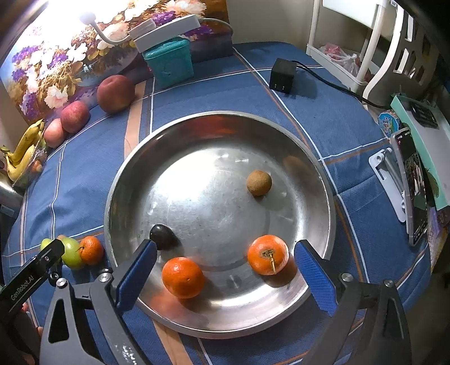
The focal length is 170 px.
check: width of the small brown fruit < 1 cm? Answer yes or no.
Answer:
no
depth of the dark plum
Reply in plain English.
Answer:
The scene depth at the dark plum is 15 cm.
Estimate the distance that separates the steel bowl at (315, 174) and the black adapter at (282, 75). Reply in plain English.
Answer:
As the crow flies, the steel bowl to the black adapter is 17 cm.
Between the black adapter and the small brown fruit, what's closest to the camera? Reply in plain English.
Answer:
Of the black adapter and the small brown fruit, the shallower in depth is the small brown fruit.
